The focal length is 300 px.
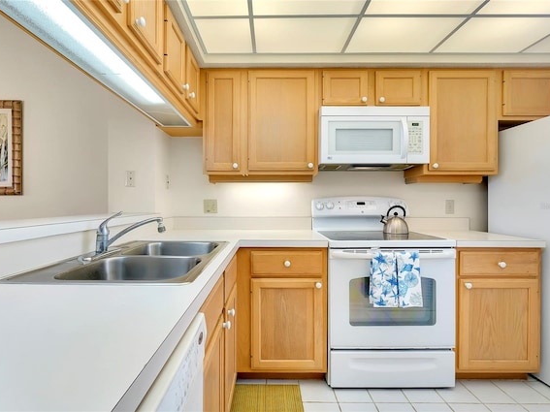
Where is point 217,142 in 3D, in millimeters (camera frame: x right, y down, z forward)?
(-415, -461, 2141)

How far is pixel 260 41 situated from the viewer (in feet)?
6.26

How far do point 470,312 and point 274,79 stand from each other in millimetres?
1997

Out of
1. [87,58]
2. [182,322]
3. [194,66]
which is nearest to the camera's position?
[182,322]

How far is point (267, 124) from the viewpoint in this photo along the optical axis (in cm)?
214

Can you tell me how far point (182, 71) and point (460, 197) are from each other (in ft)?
7.51

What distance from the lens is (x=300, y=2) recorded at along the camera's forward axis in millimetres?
1573

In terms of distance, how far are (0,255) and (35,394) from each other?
761 mm

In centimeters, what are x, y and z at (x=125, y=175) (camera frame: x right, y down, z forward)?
(-104, -21, 205)

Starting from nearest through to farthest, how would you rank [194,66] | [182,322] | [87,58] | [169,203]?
[182,322] → [87,58] → [194,66] → [169,203]

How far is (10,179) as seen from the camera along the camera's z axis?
225 cm

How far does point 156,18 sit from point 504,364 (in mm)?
2717

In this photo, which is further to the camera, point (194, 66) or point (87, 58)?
point (194, 66)

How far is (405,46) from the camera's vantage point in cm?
200

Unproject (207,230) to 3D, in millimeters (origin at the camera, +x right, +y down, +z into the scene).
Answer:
(-550, 196, 2390)

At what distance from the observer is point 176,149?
2.41 meters

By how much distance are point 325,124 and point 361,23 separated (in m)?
0.61

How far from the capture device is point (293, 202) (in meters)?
2.45

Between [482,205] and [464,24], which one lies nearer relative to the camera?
[464,24]

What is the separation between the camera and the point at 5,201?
2.28 meters

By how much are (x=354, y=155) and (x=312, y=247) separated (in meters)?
0.73

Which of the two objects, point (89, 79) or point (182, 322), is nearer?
point (182, 322)

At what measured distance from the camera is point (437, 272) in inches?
72.3
